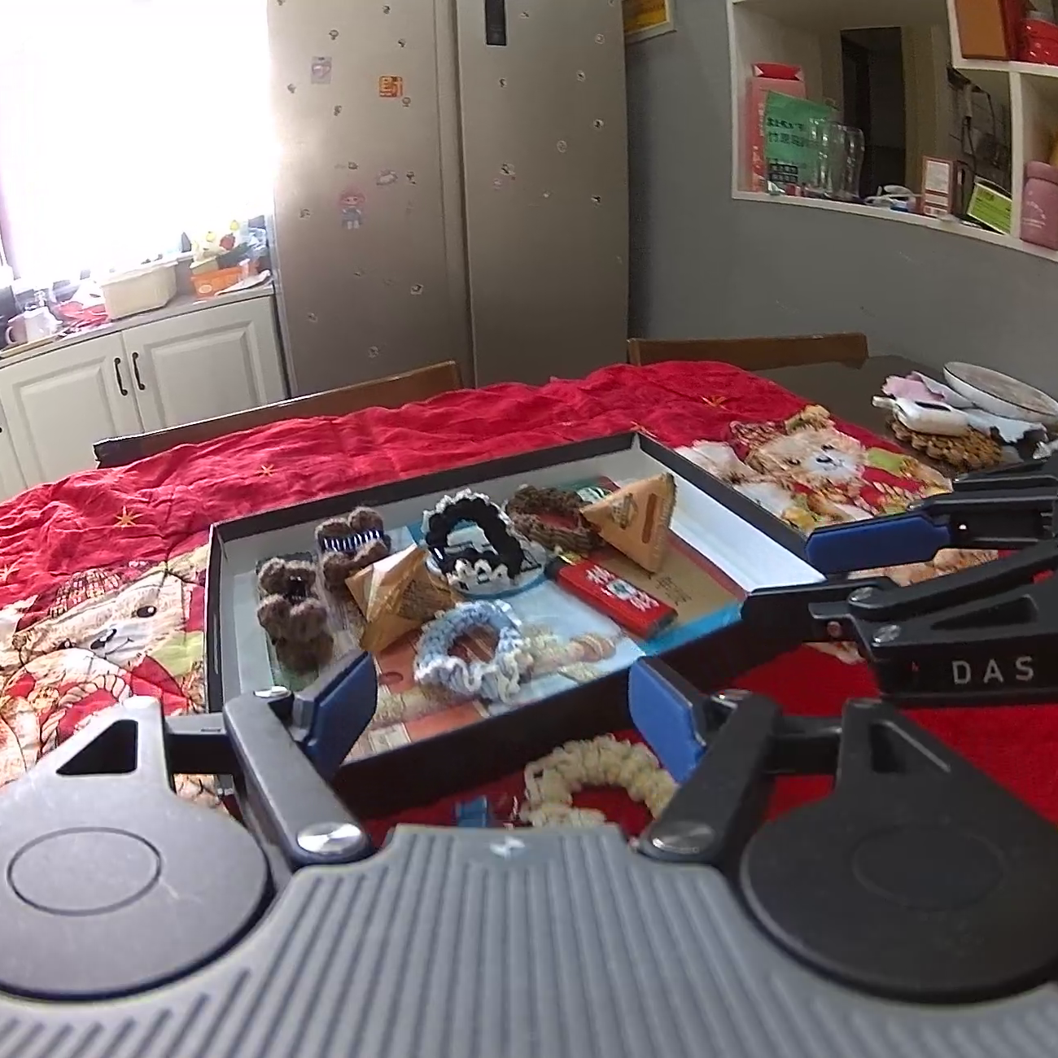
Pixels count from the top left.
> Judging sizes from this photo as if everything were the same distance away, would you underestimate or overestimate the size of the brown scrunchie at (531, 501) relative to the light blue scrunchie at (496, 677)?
Underestimate
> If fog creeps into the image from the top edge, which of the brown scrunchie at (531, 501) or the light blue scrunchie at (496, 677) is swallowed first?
The brown scrunchie
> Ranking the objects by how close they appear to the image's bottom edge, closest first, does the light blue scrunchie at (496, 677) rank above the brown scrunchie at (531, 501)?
Yes
